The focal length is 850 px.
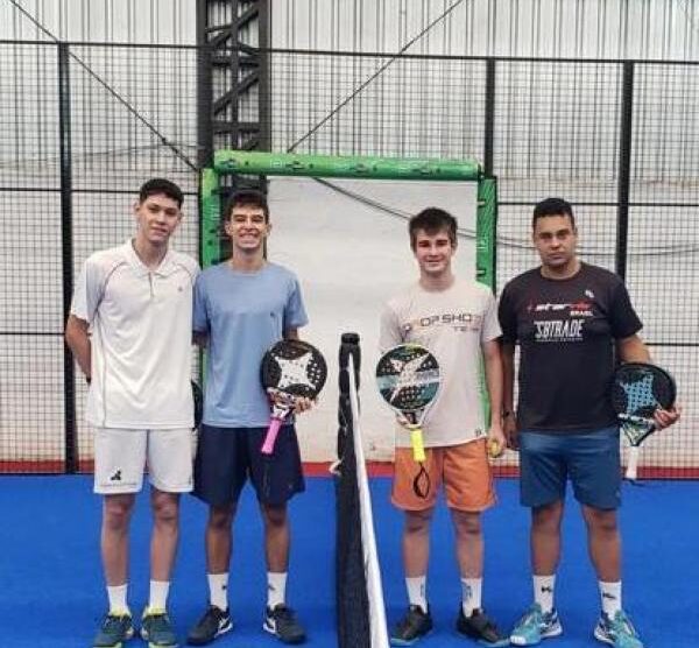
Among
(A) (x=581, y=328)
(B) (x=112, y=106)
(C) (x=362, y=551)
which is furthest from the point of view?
(B) (x=112, y=106)

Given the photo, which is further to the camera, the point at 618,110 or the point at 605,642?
the point at 618,110

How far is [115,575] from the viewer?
319cm

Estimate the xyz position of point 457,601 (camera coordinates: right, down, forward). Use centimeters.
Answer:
(48, 123, 375)

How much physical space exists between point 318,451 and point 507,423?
3307 millimetres

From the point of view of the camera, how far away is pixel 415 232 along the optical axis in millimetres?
3162

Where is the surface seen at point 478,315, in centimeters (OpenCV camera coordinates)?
(48, -3, 320)

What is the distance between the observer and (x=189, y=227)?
6.09 metres

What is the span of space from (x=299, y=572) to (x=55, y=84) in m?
3.92

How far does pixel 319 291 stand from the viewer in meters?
6.35

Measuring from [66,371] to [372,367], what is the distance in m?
2.23

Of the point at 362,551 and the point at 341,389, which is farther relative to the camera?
the point at 341,389

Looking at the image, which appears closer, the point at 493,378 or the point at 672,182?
the point at 493,378

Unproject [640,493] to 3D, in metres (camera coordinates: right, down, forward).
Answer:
(1.94, 1.13, 5.68)

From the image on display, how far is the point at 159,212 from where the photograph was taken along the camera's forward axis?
3.07 meters

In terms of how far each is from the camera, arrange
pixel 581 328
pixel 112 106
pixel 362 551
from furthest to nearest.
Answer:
pixel 112 106
pixel 581 328
pixel 362 551

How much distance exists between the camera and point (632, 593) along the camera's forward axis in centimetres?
390

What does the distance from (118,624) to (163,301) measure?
125 cm

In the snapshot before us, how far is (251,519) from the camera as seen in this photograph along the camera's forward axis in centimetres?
495

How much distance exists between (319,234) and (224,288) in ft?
10.5

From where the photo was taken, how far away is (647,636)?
3424 mm

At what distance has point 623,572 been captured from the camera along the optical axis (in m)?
4.18

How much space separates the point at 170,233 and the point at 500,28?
4.10 metres
